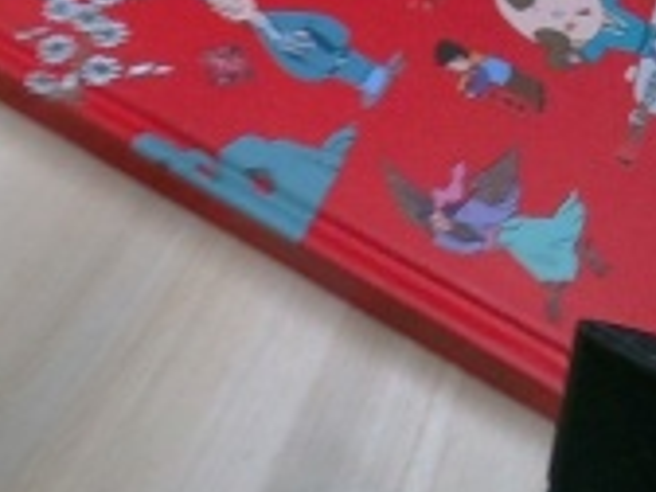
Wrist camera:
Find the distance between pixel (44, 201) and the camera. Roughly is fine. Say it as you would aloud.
Sixteen centimetres.
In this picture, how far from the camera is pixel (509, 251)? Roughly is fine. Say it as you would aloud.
Seventeen centimetres.
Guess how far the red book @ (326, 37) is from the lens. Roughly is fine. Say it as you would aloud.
Nineteen centimetres.
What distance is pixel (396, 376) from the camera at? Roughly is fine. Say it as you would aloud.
Sixteen centimetres.
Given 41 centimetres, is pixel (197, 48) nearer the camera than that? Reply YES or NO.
YES.
